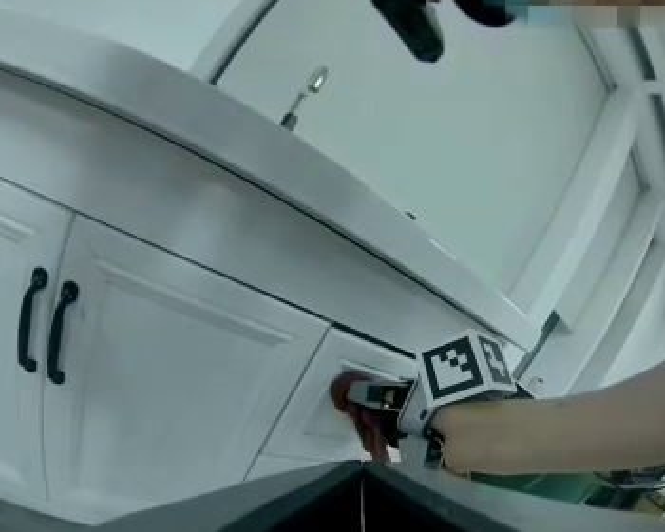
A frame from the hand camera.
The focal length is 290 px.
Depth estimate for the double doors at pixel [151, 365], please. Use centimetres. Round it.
Around 28 cm.
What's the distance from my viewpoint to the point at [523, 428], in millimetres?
About 193 mm.
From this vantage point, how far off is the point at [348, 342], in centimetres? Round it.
About 35 cm.
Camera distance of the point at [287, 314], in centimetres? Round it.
Looks like 32 cm.
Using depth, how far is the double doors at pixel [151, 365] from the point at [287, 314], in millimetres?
roughly 166 mm
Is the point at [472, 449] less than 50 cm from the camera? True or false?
true
